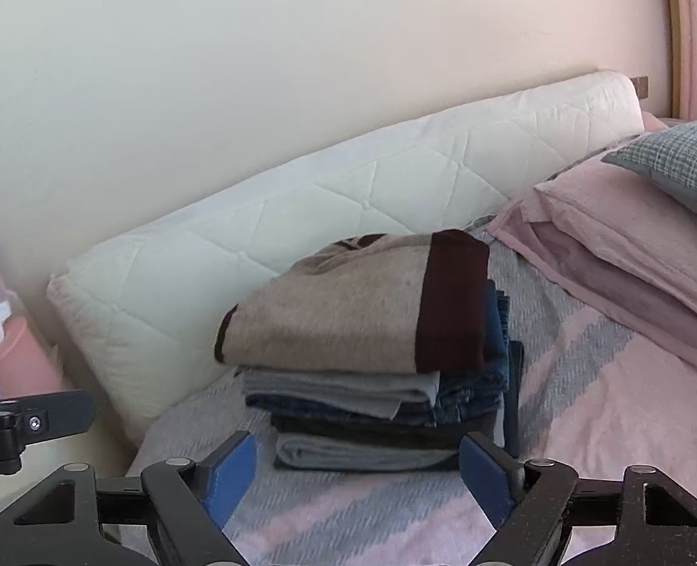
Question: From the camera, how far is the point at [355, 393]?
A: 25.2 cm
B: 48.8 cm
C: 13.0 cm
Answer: B: 48.8 cm

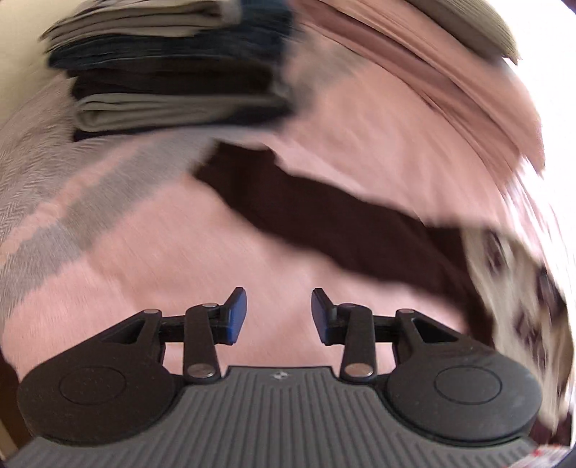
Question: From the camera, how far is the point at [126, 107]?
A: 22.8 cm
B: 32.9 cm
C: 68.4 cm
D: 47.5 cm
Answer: A: 22.8 cm

